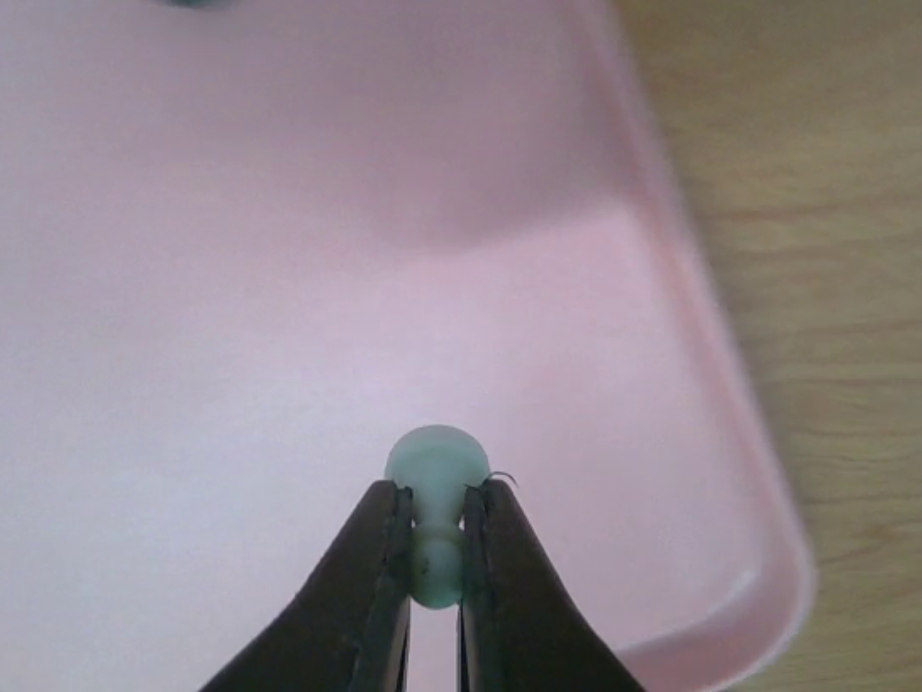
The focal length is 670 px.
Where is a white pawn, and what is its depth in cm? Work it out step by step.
Location: (436, 462)
Edges: (412, 584), (447, 426)
Apparent size = sqrt((447 - 412)**2 + (584 - 426)**2) = 162 px
Actual size ~ 2.3 cm
Depth = focal length * actual size / apparent size = 670 * 2.3 / 162 = 9.5 cm
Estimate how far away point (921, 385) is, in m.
0.14
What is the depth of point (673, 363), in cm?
14.1
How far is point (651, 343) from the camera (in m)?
0.14
